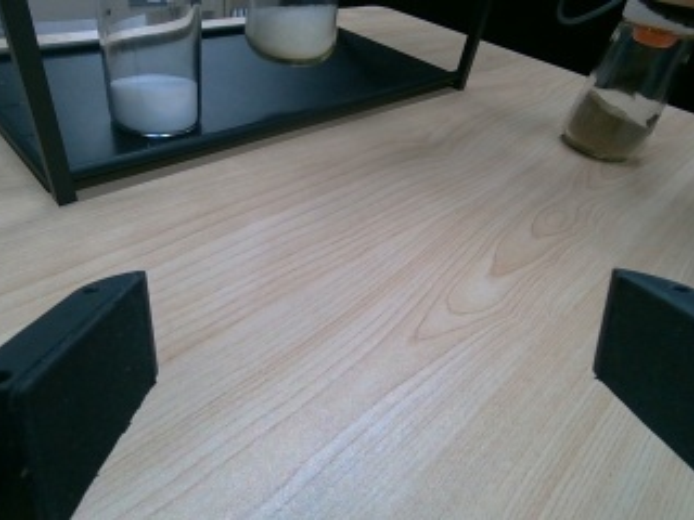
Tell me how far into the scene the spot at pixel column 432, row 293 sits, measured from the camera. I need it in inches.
10.1 in.

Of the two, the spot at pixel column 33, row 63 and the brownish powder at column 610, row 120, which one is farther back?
The brownish powder at column 610, row 120.

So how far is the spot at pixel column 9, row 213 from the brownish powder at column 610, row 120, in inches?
18.2 in.

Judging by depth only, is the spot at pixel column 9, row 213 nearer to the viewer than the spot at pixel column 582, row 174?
Yes.

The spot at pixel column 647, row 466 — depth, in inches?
7.7 in.

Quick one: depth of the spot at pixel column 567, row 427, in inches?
7.9 in.

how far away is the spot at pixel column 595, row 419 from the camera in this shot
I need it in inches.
8.2 in.

